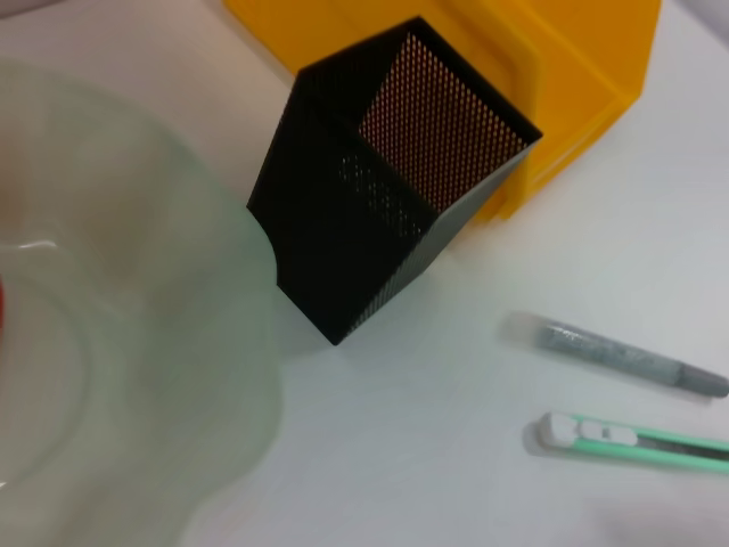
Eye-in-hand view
Question: Checking: how far is pixel [633, 244] from my camera right now?
Answer: 43.1 cm

Question: Checking: how far is pixel [64, 279] from my camera right now?
Answer: 28.5 cm

Question: Checking: how far is pixel [713, 473] from my camera right now?
Answer: 36.0 cm

Question: Checking: how far is pixel [332, 64] from my camera right now?
Answer: 25.7 cm

Question: Checking: how far is pixel [633, 337] from my camera right now?
Answer: 39.0 cm

Question: Checking: how far is pixel [565, 434] from my camera right now?
Answer: 32.7 cm

Question: Does pixel [509, 204] lie beyond 70 cm of the camera?
Answer: no

